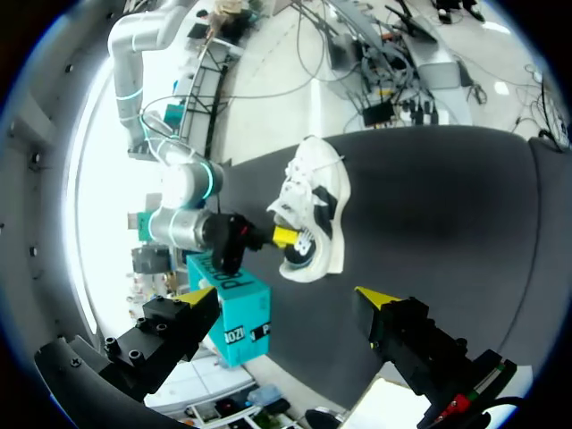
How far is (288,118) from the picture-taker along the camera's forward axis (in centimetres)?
157.7

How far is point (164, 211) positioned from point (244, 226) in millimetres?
212

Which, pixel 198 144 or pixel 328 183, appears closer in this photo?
pixel 328 183

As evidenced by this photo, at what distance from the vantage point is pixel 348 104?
3.424ft

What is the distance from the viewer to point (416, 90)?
2.126 ft

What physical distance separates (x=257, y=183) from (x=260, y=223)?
5.03 inches

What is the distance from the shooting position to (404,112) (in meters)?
0.72

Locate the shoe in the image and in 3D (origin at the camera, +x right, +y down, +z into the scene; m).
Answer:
(312, 209), at (0.045, -0.017, 0.327)

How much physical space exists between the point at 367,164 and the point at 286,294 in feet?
1.26

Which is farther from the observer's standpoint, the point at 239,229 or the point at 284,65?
the point at 284,65

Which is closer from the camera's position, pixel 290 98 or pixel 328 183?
pixel 328 183

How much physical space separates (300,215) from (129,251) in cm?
323.6

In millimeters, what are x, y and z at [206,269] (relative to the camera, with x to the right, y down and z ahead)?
(-280, 176, 607)

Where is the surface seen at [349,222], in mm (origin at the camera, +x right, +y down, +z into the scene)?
(121, 5, 353)

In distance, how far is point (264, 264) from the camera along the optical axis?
562 mm

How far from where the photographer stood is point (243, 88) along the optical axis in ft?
7.55

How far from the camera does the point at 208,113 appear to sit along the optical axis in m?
2.89

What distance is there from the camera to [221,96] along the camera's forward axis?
2947mm
